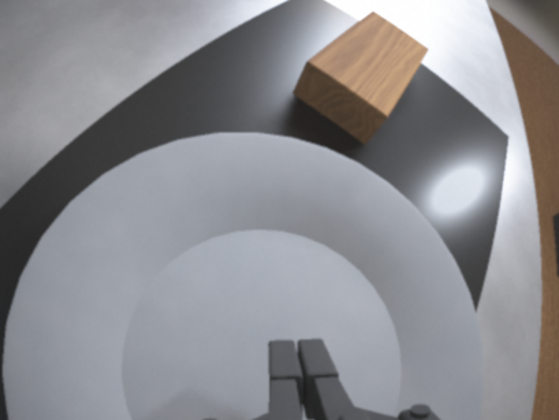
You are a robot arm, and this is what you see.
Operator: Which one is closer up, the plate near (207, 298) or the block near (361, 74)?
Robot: The plate
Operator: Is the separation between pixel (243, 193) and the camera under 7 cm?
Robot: No
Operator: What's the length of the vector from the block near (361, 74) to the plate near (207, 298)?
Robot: 15.3 cm
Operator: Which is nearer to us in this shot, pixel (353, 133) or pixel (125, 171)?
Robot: Pixel (125, 171)
